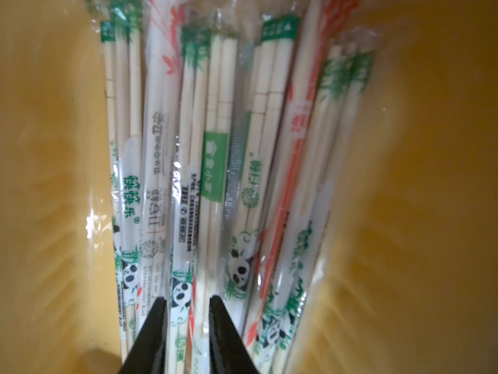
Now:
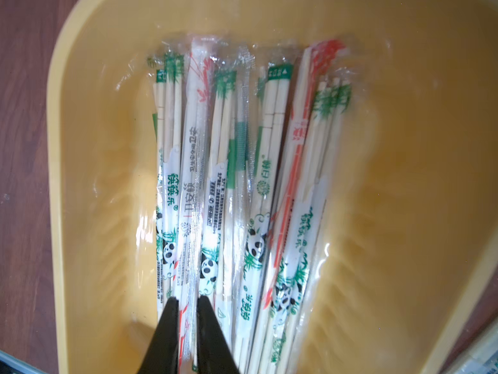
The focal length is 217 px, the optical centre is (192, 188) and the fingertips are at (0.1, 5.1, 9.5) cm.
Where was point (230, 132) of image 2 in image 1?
[207, 119]
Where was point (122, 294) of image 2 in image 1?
[74, 323]
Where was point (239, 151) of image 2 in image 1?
[219, 147]
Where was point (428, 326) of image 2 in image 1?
out of view
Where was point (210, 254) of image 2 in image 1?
[184, 276]
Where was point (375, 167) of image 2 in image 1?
[393, 167]
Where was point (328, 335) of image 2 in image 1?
[320, 363]
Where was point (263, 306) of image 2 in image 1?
[246, 341]
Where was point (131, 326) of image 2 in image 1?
[89, 355]
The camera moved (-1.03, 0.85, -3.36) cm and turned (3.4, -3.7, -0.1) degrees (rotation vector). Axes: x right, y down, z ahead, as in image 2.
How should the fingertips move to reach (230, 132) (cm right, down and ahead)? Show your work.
In image 1: (207, 119)
Lens distortion: small, but non-square pixels can throw off triangulation
Depth by eye ≈ 11.9 cm
Right of the camera ≈ 2.1 cm
Down from the camera ≈ -2.9 cm
From the fingertips = (right, down, depth) - fingertips = (2.1, -2.9, 11.9) - (0.1, 5.1, 9.5) = (2.0, -8.0, 2.4) cm
Between the fingers? no
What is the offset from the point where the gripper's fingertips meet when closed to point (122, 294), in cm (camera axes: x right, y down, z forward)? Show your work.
In image 1: (74, 323)
Lens distortion: small
With the camera's turn undone = (74, 323) rotated by (-3.4, 3.7, 0.1) degrees = (87, 336)
Parallax in y = 336 - 294 = 42 px
Pixels from centre = 336 - 188 = 148 px
Depth = (focal length × move down - pixels from centre × move ahead) / parallax = (217 × 0.85 - 148 × (-3.36)) / 42 = (184.45 - (-497.28)) / 42 = 681.73 / 42 = 16.2 cm
Right of the camera ≈ -5.2 cm
Down from the camera ≈ 7.4 cm
From the fingertips = (right, down, depth) - fingertips = (-5.2, 7.4, 16.2) - (0.1, 5.1, 9.5) = (-5.3, 2.3, 6.7) cm
Between the fingers? no
